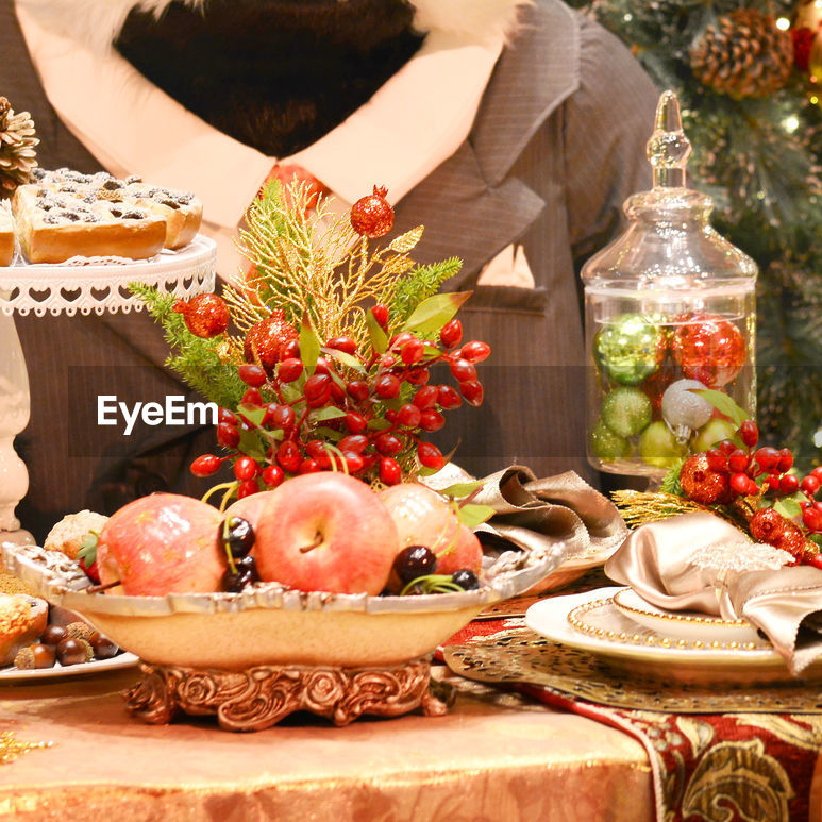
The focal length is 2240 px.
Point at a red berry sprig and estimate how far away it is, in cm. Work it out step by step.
Position in the image: (355, 403)
Edge pixels: (193, 463), (489, 354)
Size in the image = sqrt((489 - 193)^2 + (463 - 354)^2) = 315 px
True size: about 17.6 cm
Distance = focal length * true size / size in the image = 2240 * 17.6 / 315 = 125.2 cm
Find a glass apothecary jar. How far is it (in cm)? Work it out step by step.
Position in the image: (665, 322)
Edge pixels: (654, 475), (672, 94)
Size in the image = sqrt((672 - 654)^2 + (475 - 94)^2) = 381 px
True size: about 29.5 cm
Distance = focal length * true size / size in the image = 2240 * 29.5 / 381 = 173.4 cm
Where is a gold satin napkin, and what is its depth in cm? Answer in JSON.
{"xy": [762, 593], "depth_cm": 120.7}
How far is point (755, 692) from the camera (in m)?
1.206
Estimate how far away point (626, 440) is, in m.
1.692
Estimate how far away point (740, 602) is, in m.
1.211
